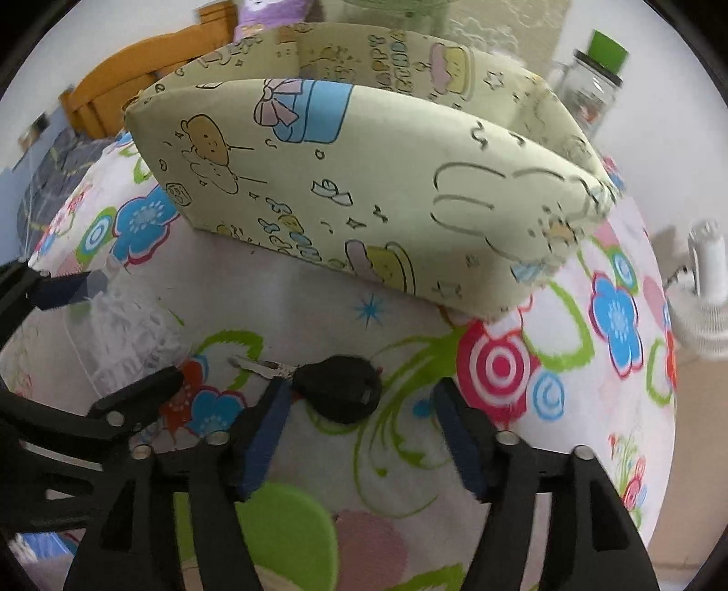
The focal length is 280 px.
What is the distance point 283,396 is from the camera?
103mm

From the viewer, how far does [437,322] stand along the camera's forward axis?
0.426ft

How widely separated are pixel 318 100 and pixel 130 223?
192mm

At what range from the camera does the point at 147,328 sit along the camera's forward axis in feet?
0.391

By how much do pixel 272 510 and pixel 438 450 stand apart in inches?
2.97

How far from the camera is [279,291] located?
13.2 cm

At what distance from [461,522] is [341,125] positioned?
15.0cm

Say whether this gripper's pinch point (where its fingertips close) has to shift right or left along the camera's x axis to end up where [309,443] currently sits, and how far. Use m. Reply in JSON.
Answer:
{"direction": "left", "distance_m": 0.023}

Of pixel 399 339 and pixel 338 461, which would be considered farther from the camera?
pixel 399 339

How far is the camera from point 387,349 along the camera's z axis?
124mm

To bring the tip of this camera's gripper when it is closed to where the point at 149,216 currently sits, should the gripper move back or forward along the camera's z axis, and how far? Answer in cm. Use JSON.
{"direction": "forward", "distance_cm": 2.1}

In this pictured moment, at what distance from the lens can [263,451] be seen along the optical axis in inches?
2.91

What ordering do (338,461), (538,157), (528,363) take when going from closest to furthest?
(538,157) < (338,461) < (528,363)

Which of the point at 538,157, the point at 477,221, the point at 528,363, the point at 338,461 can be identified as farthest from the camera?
the point at 528,363

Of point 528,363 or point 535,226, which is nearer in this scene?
point 535,226

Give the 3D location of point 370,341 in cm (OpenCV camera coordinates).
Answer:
(0.4, 1.4, 12.5)

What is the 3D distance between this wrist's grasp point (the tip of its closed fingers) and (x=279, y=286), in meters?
0.064

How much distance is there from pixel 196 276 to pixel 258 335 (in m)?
0.053

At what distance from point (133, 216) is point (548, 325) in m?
0.292

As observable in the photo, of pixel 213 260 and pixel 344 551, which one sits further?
pixel 213 260

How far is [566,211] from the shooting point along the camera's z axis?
0.166 feet

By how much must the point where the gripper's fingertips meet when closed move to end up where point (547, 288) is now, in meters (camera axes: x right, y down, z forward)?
(0.111, -0.050, 0.013)

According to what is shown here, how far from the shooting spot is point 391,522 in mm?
93

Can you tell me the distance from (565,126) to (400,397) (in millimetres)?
136

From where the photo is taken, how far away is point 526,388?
0.119m

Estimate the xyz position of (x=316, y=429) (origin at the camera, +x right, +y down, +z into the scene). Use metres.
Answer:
(-0.019, 0.049, 0.108)

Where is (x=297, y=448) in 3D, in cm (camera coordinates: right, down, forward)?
(-2.7, 5.7, 10.4)
